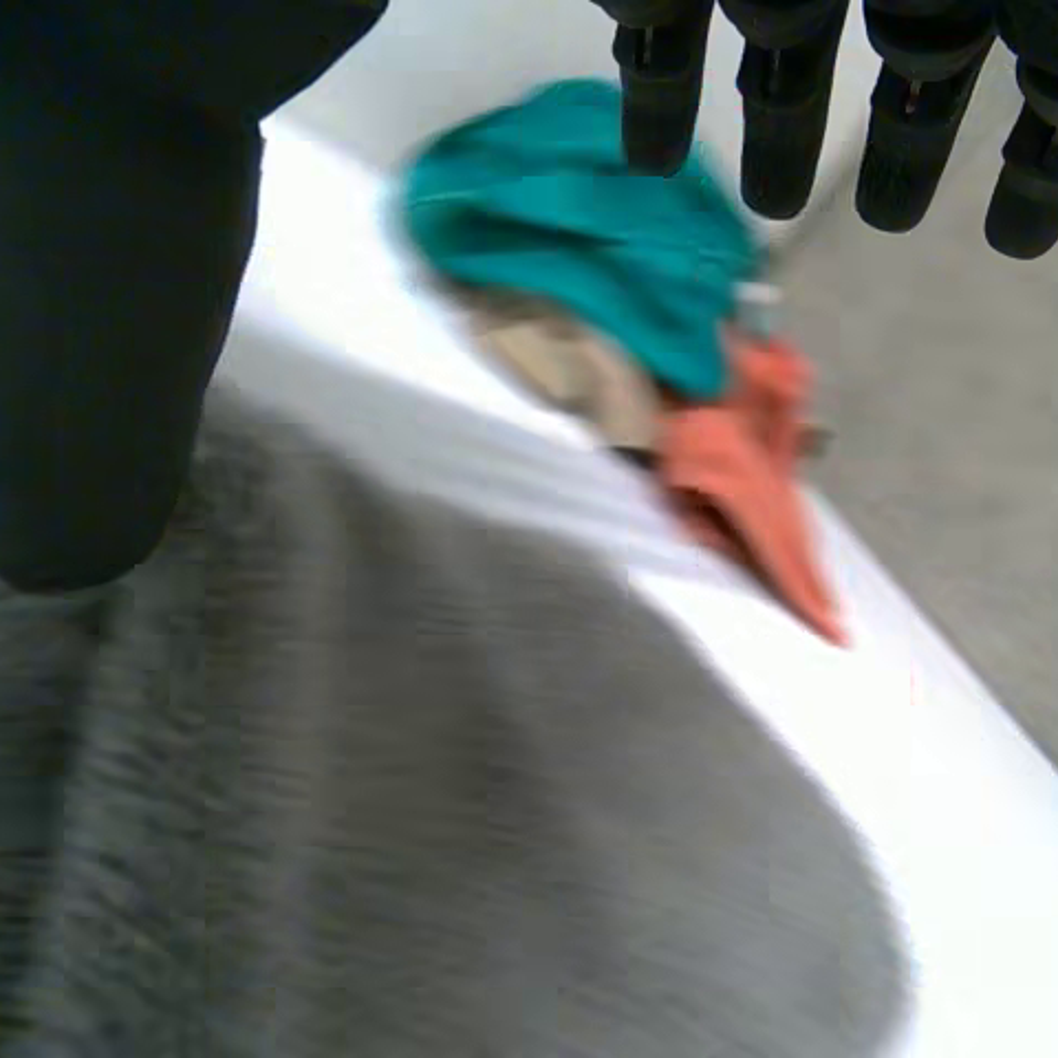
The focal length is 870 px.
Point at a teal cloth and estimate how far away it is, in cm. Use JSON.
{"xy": [523, 199], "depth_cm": 50.3}
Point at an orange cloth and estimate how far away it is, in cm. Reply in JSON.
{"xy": [728, 452], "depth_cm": 48.5}
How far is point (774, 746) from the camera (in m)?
0.356
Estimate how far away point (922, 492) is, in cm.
74.0
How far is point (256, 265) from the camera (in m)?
0.393
